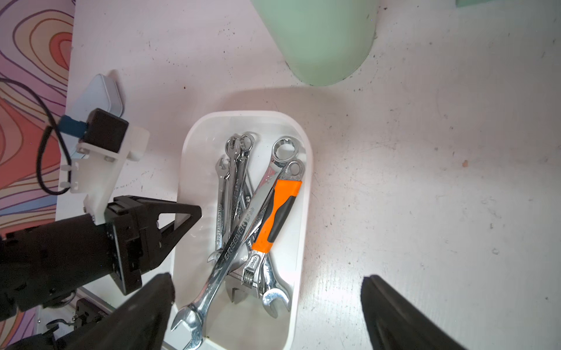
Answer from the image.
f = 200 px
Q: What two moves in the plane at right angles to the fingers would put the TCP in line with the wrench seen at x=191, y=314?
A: 9.9 centimetres left and 15.9 centimetres down in the end effector's frame.
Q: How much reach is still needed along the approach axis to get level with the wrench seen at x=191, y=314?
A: I'd say 7.8 centimetres.
